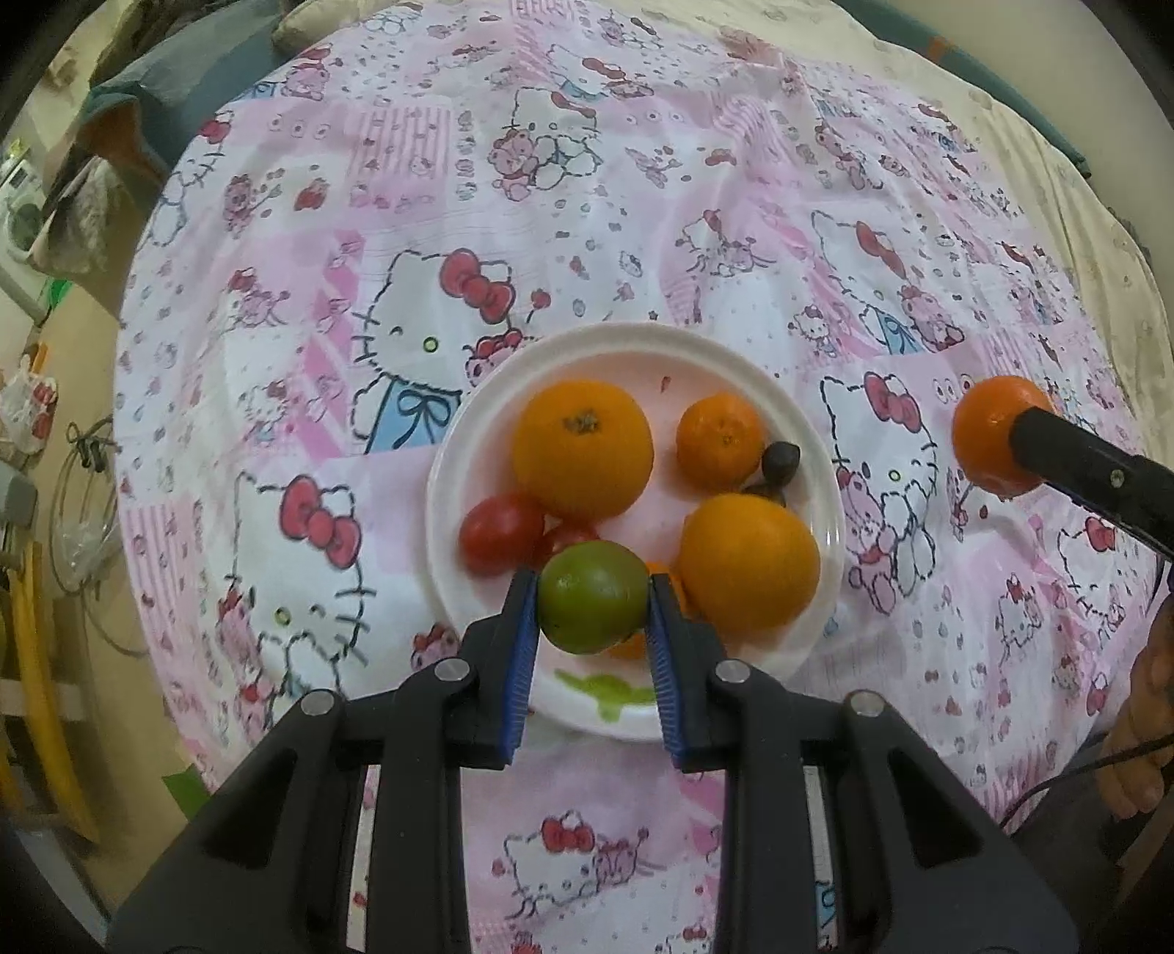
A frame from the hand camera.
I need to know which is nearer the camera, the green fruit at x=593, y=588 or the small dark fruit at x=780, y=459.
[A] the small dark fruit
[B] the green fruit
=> B
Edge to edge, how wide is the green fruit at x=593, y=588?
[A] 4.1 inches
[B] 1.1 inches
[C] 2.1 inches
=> B
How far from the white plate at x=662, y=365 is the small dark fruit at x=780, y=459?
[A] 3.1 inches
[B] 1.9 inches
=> A
